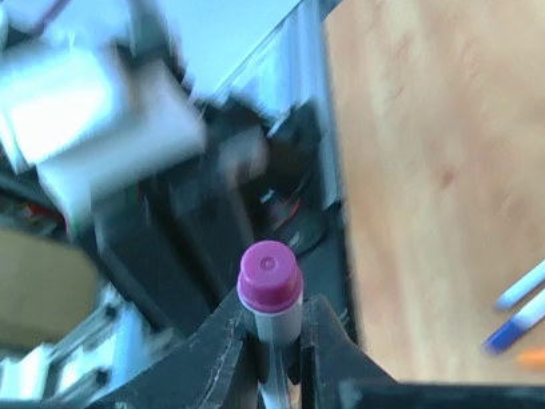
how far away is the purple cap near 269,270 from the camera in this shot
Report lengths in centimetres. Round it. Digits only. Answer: 10
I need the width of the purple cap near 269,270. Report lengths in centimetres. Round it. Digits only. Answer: 1
